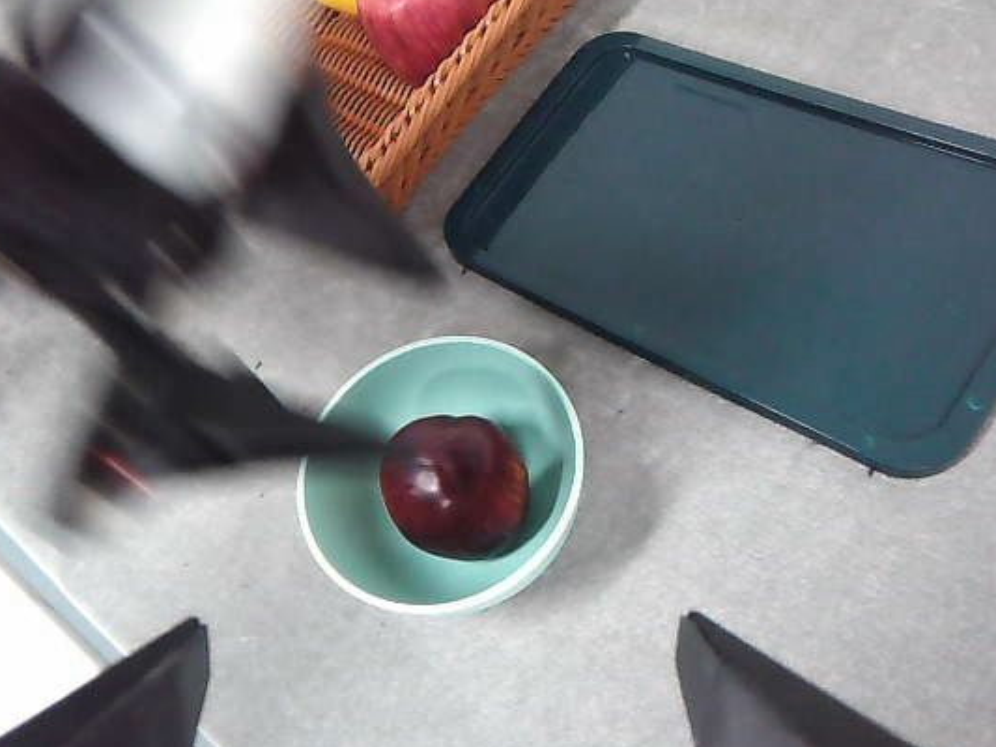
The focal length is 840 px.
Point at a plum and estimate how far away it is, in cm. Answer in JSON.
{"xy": [456, 484], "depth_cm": 32.3}
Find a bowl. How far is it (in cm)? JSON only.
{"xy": [344, 536], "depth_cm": 36.0}
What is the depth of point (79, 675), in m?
0.410
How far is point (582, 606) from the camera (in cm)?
35.1
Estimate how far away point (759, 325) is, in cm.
37.6
